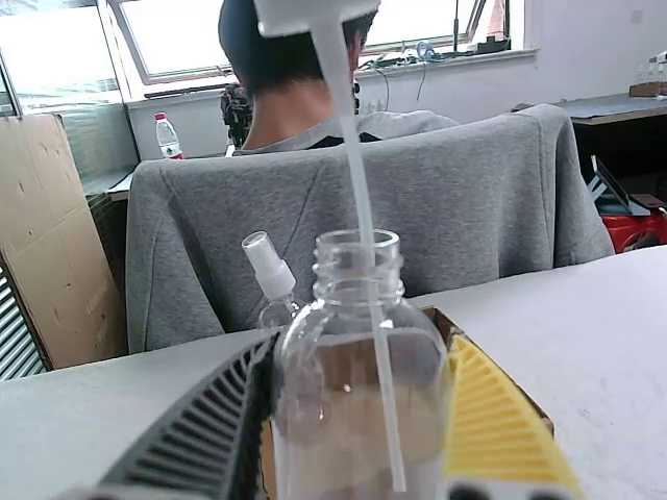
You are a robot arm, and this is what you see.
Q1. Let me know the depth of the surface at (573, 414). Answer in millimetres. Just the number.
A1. 322

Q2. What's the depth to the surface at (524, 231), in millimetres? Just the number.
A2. 516

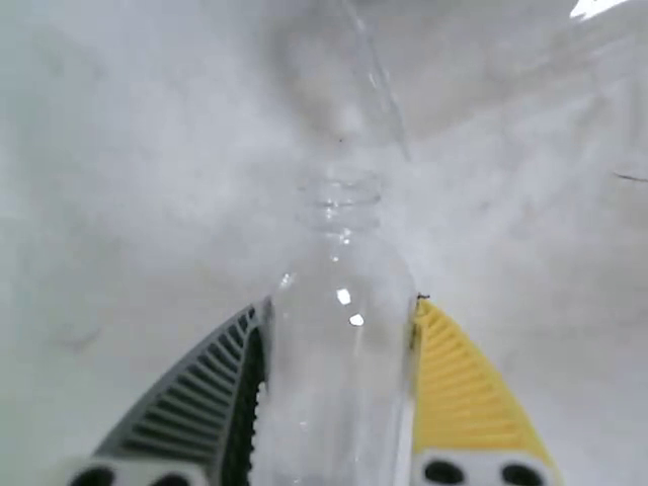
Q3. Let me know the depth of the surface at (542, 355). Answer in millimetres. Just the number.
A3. 142

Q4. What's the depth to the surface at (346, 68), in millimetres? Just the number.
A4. 141

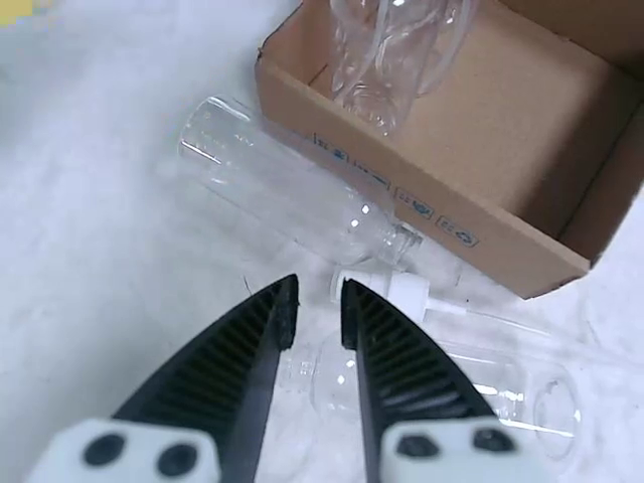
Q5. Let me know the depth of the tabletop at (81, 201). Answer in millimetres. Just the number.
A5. 227

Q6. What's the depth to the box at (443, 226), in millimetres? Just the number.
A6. 199

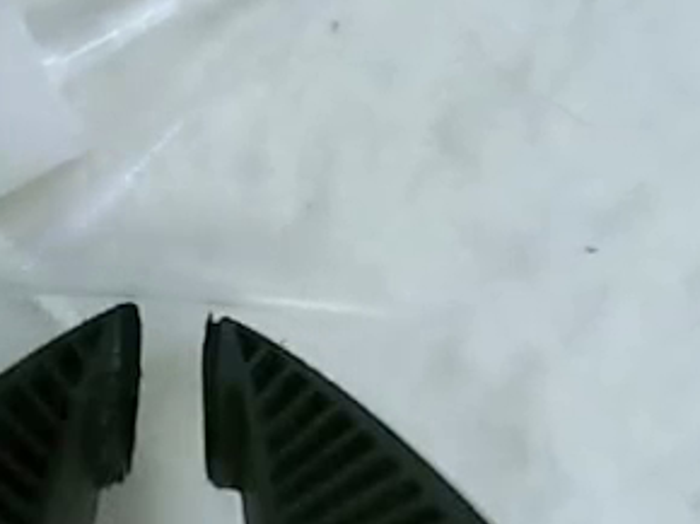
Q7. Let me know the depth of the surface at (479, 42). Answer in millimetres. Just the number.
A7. 151

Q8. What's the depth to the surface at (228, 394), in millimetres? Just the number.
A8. 120

